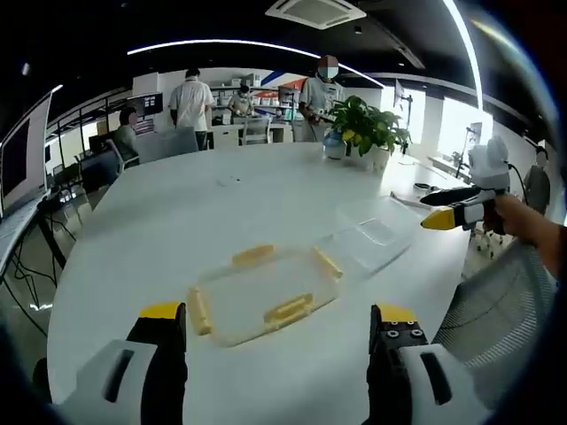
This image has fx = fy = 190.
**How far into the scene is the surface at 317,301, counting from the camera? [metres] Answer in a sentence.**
The z-distance from the camera to the surface at 317,301 is 0.215 metres.

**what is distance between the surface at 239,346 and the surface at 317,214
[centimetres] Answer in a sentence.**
A string stretched from the surface at 239,346 to the surface at 317,214 would measure 30.2 centimetres.

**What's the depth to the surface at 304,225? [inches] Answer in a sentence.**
The surface at 304,225 has a depth from the camera of 14.2 inches.

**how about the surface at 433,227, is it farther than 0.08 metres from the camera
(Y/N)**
Y.

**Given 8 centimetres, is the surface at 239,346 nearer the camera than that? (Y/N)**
N.

